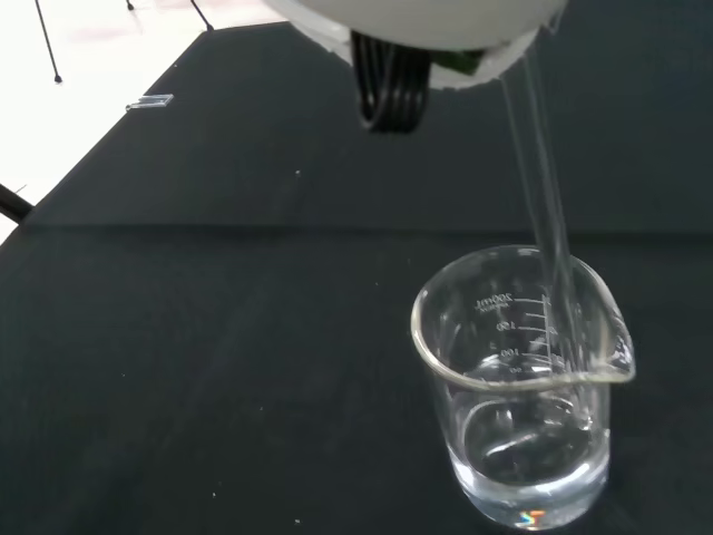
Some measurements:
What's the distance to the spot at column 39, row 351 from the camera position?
43.3 cm or so.
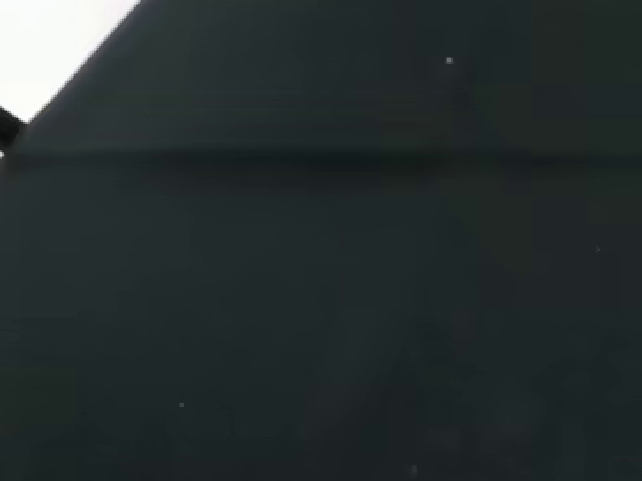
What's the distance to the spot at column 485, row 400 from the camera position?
34.5 cm or so.
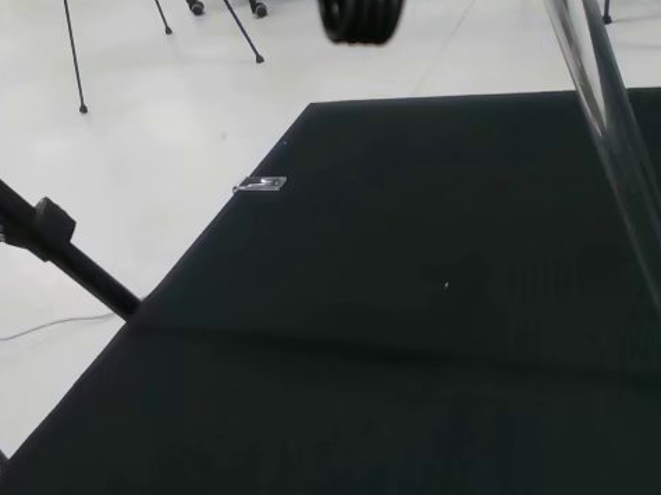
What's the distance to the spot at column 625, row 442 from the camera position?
43.6 cm or so.
